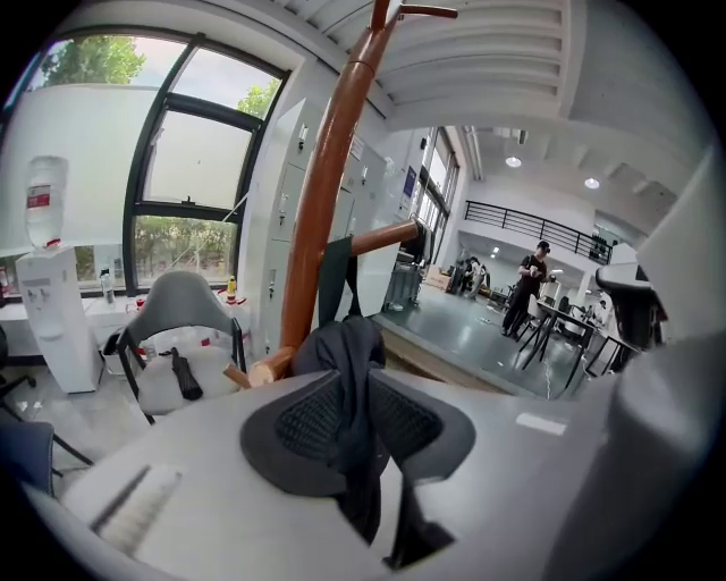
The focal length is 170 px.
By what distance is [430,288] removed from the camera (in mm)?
4772

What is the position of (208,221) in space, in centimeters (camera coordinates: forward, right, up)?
(107.0, -123.3, 53.3)

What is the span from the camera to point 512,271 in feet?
17.940

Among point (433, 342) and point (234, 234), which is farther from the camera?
point (433, 342)

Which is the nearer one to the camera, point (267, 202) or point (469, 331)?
point (267, 202)

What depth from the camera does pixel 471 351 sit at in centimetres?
167.0

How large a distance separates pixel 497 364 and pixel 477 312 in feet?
7.828

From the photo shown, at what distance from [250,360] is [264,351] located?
27.6 cm

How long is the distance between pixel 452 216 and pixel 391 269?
204.76 inches

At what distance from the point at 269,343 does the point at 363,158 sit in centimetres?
156.0

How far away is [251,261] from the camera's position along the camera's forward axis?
1078 mm

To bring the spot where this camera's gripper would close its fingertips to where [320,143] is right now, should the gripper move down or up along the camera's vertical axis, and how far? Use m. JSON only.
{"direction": "up", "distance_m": 0.175}

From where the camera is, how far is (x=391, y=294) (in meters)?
2.276

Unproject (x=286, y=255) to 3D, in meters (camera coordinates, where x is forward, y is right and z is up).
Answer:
(1.007, -0.455, 0.195)

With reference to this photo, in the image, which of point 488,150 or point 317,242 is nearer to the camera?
point 317,242

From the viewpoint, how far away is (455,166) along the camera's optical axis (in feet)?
16.184

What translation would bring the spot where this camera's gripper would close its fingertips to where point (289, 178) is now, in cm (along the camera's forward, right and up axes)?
(71.8, -40.0, 66.5)

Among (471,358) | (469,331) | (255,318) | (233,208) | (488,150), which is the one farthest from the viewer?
(488,150)

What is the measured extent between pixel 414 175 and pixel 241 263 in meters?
2.865

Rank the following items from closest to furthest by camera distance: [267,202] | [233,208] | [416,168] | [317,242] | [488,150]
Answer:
[317,242], [267,202], [233,208], [416,168], [488,150]

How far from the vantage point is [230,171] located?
3.414ft

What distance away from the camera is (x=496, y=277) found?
5.913 meters

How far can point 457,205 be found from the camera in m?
5.380

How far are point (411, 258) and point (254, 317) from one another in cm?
222.4

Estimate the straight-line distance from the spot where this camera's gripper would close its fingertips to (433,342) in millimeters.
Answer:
1868

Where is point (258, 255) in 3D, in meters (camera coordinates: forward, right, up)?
(0.976, -0.639, 0.197)

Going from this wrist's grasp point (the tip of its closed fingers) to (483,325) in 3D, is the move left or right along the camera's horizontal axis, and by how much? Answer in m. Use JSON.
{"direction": "right", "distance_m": 2.276}
